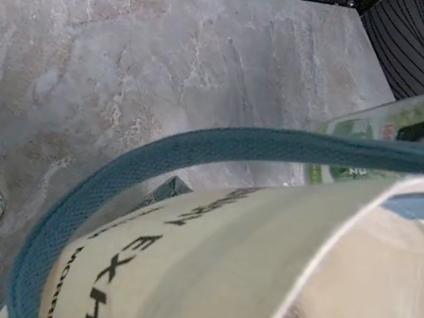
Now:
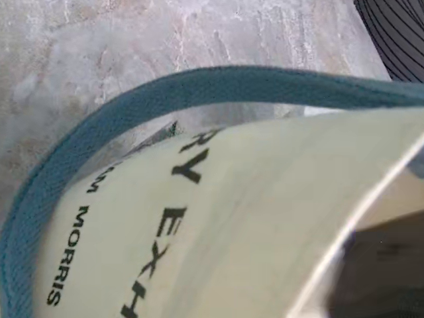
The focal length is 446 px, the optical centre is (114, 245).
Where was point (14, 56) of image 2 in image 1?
[38, 49]
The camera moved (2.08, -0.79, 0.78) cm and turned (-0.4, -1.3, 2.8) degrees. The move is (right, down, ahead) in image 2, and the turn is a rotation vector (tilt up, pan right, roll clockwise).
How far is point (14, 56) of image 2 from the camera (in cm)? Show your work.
Match in image 1: (38, 49)
Lens distortion: small, but non-square pixels can throw off triangulation
Depth by eye ≈ 39.3 cm
